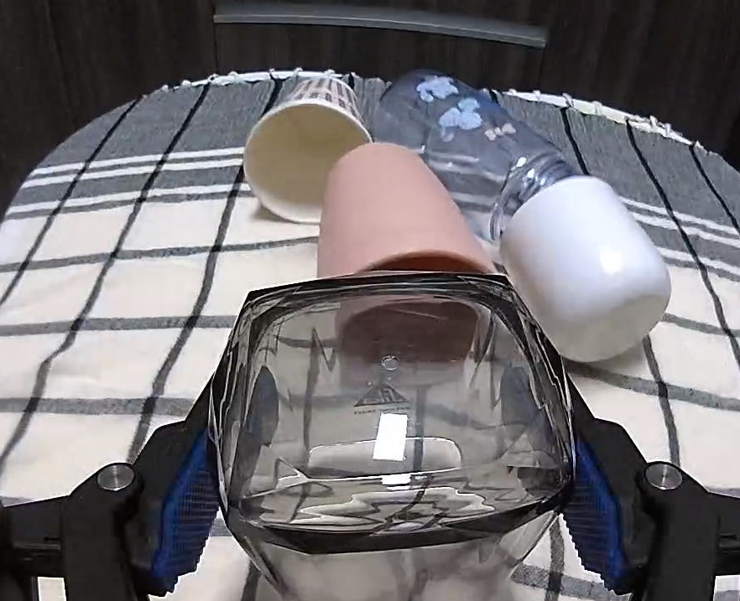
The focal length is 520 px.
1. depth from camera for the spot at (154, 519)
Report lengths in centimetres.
7.1
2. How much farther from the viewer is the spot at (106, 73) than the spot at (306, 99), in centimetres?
63.5
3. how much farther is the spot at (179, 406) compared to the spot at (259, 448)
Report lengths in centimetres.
12.3
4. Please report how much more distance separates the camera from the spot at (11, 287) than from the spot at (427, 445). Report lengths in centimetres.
16.4
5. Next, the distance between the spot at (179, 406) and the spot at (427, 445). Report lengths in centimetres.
15.6
